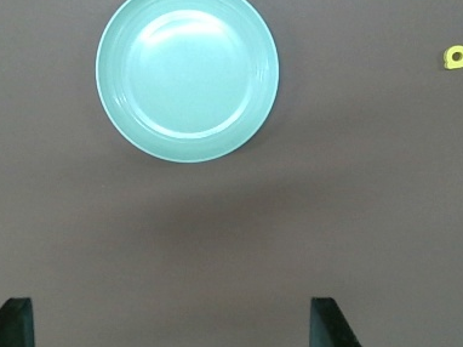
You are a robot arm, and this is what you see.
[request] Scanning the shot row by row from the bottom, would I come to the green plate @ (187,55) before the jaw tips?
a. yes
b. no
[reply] b. no
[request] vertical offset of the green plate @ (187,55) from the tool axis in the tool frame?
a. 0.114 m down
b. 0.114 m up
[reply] b. 0.114 m up
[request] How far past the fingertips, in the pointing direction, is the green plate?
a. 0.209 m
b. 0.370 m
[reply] b. 0.370 m
